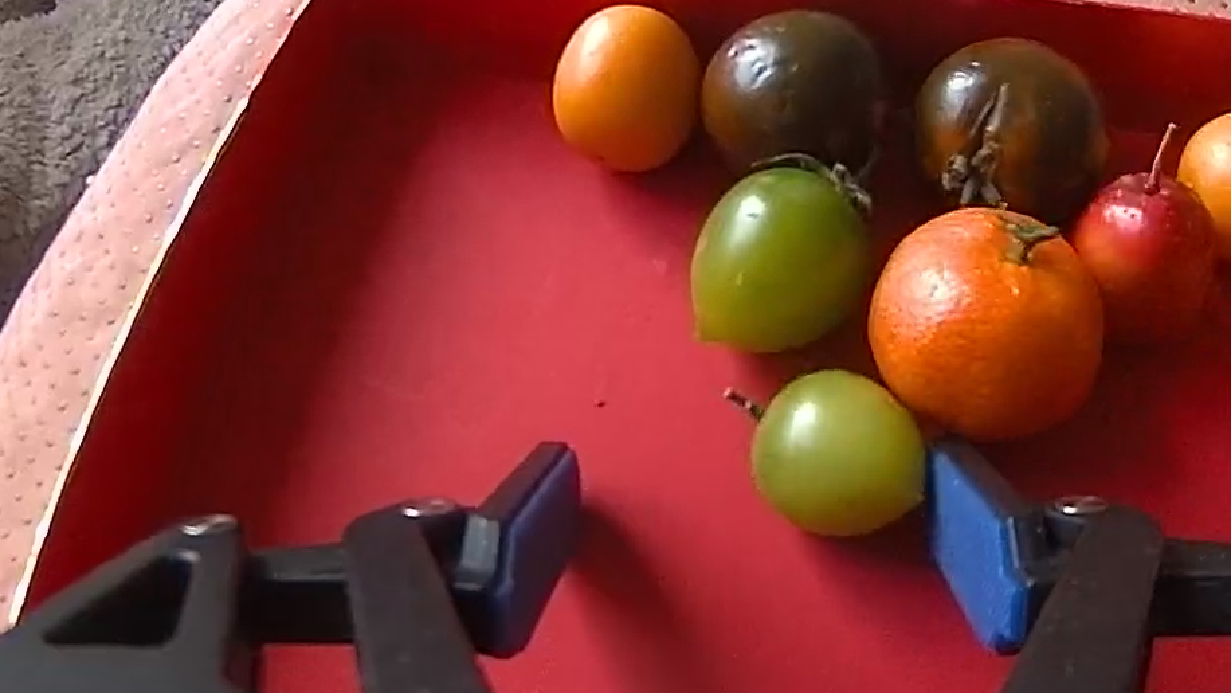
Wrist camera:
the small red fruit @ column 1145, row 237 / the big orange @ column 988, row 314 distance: 38 millimetres
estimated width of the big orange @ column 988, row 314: 40 millimetres
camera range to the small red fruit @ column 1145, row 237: 167 millimetres
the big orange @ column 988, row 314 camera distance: 152 millimetres
